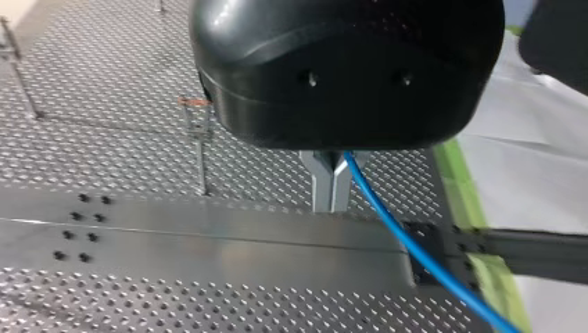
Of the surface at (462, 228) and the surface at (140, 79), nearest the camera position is the surface at (462, 228).
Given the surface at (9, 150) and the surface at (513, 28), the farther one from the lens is the surface at (513, 28).
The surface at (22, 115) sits 66.8 cm from the camera.
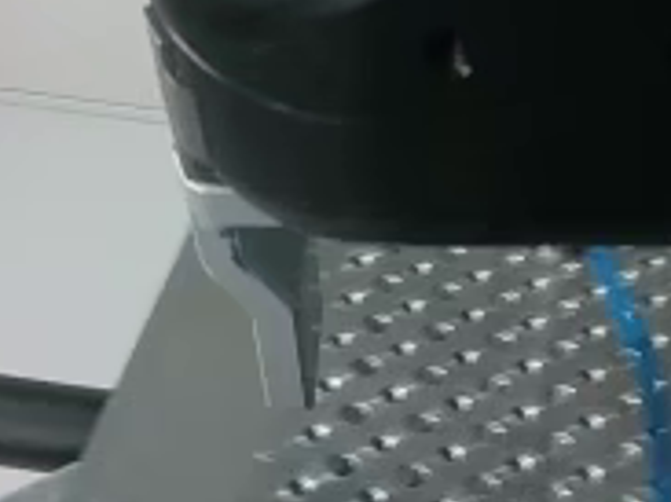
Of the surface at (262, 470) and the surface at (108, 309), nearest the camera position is the surface at (262, 470).
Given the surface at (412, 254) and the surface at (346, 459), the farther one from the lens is the surface at (412, 254).
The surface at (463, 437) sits 32.4 cm from the camera.
